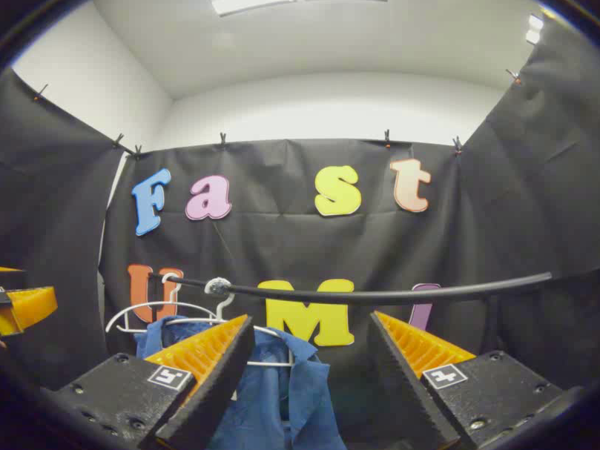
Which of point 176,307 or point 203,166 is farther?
point 203,166

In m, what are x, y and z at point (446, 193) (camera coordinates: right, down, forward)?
(0.652, -0.157, 0.907)

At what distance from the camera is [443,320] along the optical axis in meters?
0.732

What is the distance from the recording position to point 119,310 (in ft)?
2.295

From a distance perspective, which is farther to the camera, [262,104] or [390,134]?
[262,104]

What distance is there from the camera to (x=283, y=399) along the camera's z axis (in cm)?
33.0

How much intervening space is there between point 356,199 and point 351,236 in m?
0.176

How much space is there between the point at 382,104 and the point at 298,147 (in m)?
1.118

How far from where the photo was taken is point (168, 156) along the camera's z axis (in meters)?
0.994

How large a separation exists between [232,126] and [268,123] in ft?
0.986

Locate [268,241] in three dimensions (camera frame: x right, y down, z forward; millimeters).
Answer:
(-119, 69, 884)

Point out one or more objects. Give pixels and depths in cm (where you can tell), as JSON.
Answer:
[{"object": "blue shirt", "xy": [285, 414]}, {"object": "black rail", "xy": [366, 294], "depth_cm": 24.6}]

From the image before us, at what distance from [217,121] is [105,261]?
1.550 meters

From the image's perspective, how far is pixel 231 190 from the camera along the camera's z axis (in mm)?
964

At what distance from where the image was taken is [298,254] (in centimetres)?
86.0

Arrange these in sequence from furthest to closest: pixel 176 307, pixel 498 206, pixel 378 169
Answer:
1. pixel 378 169
2. pixel 176 307
3. pixel 498 206

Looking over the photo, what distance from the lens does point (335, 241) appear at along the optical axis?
0.870 metres

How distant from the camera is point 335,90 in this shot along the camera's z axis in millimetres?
1746
